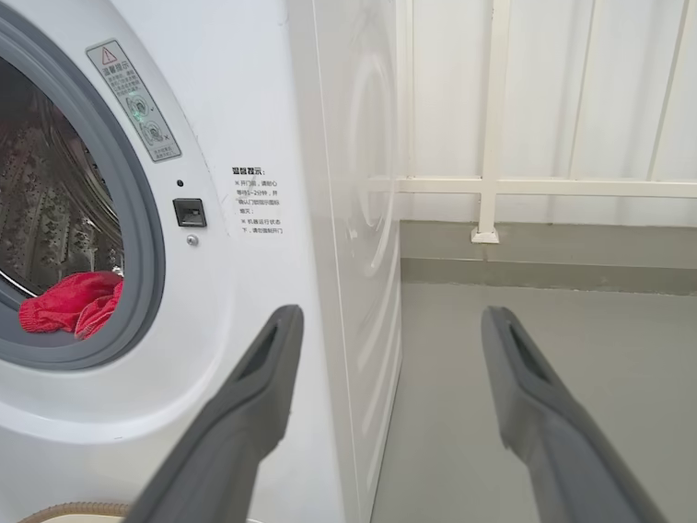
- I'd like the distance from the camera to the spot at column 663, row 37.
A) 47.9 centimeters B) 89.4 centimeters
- B
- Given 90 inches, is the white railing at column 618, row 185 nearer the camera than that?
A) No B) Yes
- B
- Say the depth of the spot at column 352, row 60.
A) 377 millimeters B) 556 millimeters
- A
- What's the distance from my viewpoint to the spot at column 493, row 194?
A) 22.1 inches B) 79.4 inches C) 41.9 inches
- C
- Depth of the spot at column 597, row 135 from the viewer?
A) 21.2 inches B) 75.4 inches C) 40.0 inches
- C
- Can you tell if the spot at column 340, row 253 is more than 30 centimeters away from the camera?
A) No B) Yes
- B
